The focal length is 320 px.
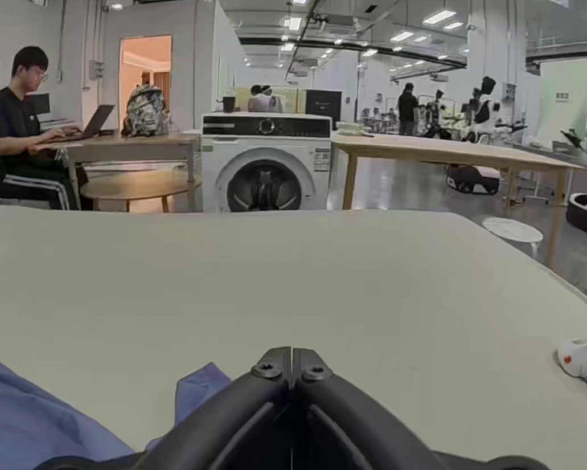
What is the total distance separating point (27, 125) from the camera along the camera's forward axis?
53.73 inches

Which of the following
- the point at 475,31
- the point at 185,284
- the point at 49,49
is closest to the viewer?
the point at 185,284

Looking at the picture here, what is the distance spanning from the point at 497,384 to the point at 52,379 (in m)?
0.581

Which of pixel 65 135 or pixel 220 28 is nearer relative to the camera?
pixel 65 135

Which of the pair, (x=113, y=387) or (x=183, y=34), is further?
(x=183, y=34)

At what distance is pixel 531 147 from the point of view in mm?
3674

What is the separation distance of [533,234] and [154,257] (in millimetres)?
1523

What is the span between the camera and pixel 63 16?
4.098m

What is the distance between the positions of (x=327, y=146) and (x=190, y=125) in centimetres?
525.5

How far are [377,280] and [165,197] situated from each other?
1.373 metres

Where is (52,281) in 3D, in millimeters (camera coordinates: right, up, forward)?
(-469, -101, 517)

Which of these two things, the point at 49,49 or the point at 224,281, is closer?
the point at 224,281

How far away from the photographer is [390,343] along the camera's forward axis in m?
0.445

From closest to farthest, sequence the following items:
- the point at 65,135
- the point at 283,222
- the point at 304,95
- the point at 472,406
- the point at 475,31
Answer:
1. the point at 472,406
2. the point at 283,222
3. the point at 65,135
4. the point at 475,31
5. the point at 304,95

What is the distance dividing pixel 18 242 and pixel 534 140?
5478mm

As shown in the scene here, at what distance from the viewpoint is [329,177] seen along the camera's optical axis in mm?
1506

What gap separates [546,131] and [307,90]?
526.4cm

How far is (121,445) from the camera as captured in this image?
0.836 feet

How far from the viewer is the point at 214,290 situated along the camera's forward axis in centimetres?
56.3

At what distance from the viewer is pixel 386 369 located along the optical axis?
15.65 inches

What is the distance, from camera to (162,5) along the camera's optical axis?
4.920 m

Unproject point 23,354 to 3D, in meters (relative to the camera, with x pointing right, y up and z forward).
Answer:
(-0.382, -0.179, 0.337)

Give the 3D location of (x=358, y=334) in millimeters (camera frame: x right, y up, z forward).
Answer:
(98, -150, 469)
